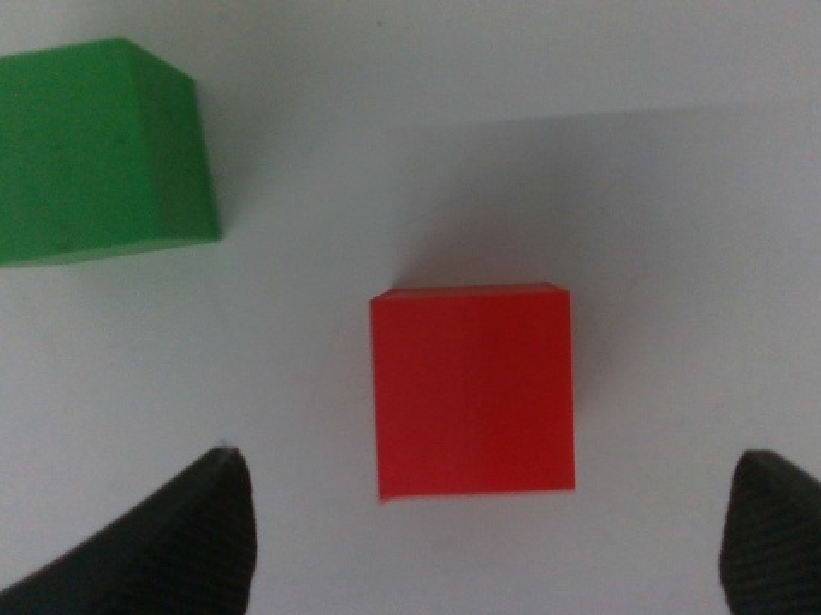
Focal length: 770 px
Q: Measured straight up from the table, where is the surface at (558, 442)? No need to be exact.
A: around 5cm
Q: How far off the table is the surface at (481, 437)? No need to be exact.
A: around 5cm
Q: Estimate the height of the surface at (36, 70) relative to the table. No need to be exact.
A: around 5cm
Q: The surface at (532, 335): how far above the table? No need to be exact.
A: around 5cm
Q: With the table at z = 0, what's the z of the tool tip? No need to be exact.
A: around 12cm
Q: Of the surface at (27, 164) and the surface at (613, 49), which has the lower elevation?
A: the surface at (613, 49)
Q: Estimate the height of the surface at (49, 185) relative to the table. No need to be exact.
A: around 4cm
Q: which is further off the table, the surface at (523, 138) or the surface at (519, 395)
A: the surface at (519, 395)
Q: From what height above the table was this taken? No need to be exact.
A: around 24cm
